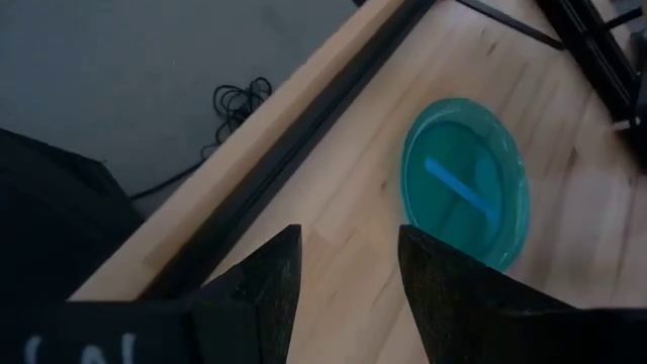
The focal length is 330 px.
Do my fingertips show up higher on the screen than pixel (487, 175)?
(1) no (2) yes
1
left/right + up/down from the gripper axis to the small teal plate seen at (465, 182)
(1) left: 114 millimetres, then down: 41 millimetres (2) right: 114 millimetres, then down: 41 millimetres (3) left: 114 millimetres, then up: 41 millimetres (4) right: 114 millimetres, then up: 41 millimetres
2
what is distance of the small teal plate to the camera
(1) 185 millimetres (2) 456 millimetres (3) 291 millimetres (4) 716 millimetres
3
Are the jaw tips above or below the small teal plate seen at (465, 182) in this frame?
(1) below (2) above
1
